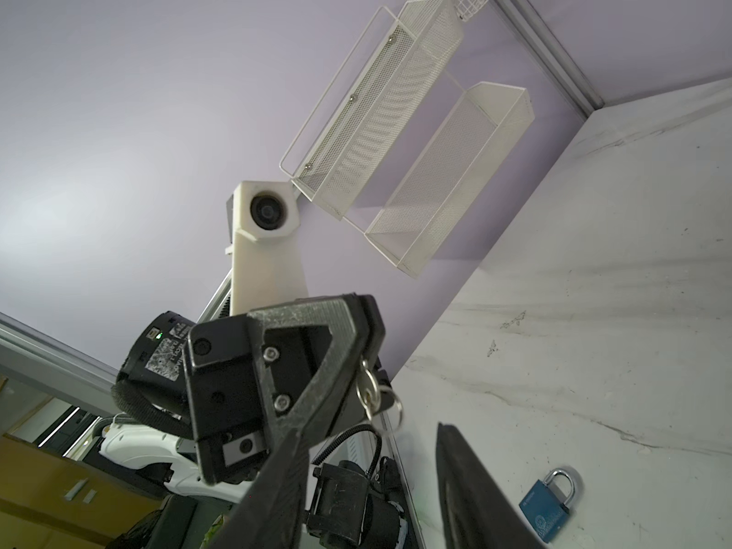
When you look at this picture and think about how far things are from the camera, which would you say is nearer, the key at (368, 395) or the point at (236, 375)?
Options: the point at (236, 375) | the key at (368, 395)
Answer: the key at (368, 395)
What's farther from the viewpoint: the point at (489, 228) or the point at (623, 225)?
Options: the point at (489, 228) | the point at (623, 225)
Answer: the point at (489, 228)
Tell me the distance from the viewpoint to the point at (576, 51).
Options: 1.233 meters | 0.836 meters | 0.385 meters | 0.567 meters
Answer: 0.567 meters
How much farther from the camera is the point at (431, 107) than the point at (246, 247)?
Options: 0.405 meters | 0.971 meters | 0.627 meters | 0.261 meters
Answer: 0.405 meters
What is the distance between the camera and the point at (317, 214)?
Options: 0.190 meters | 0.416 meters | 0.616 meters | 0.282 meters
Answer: 0.616 meters
